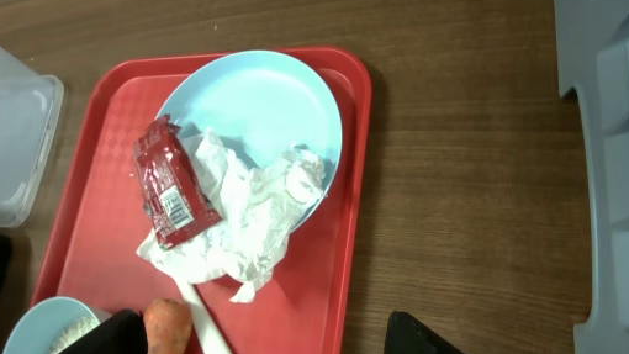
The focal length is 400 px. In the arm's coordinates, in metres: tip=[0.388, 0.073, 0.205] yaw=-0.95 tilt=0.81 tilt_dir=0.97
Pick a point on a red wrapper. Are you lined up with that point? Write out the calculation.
Red wrapper: at (176, 206)
Spot straight below the gripper: (364, 320)
Gap right in the image ≈ -0.137 m
Gap up in the image ≈ 0.086 m
Image right, in the arm's axes = (cos(yaw), sin(yaw)) = (cos(-0.95), sin(-0.95)) = (0.582, -0.813)
Image up, in the arm's axes = (-sin(yaw), cos(yaw)) = (0.813, 0.582)
Move = gap right × image right + gap up × image up = -0.137 × (0.582, -0.813) + 0.086 × (0.813, 0.582) = (-0.010, 0.161) m
Target = tip + move = (0.388, 0.073) + (-0.010, 0.161) = (0.378, 0.234) m
Distance to move = √((-0.010)² + 0.161²) = 0.161 m
Lined up (within 0.02 m)? 0.161 ≥ 0.02, so no
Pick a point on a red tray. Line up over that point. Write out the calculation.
Red tray: at (284, 329)
Spot straight below the gripper: (364, 320)
Gap right in the image ≈ -0.060 m
Gap up in the image ≈ -0.008 m
Image right, in the arm's axes = (cos(yaw), sin(yaw)) = (cos(-0.95), sin(-0.95)) = (0.582, -0.813)
Image up, in the arm's axes = (-sin(yaw), cos(yaw)) = (0.813, 0.582)
Move = gap right × image right + gap up × image up = -0.060 × (0.582, -0.813) + (-0.008) × (0.813, 0.582) = (-0.041, 0.044) m
Target = tip + move = (0.388, 0.073) + (-0.041, 0.044) = (0.347, 0.117) m
Distance to move = √((-0.041)² + 0.044²) = 0.060 m
Lined up already (within 0.02 m)? 0.060 ≥ 0.02, so no
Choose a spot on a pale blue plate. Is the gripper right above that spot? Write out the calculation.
Pale blue plate: at (257, 96)
Spot straight below the gripper: (364, 320)
Gap right in the image ≈ -0.082 m
Gap up in the image ≈ 0.193 m
Image right, in the arm's axes = (cos(yaw), sin(yaw)) = (cos(-0.95), sin(-0.95)) = (0.582, -0.813)
Image up, in the arm's axes = (-sin(yaw), cos(yaw)) = (0.813, 0.582)
Move = gap right × image right + gap up × image up = -0.082 × (0.582, -0.813) + 0.193 × (0.813, 0.582) = (0.109, 0.179) m
Target = tip + move = (0.388, 0.073) + (0.109, 0.179) = (0.497, 0.252) m
Distance to move = √(0.109² + 0.179²) = 0.210 m
Lined up (within 0.02 m)? 0.210 ≥ 0.02, so no
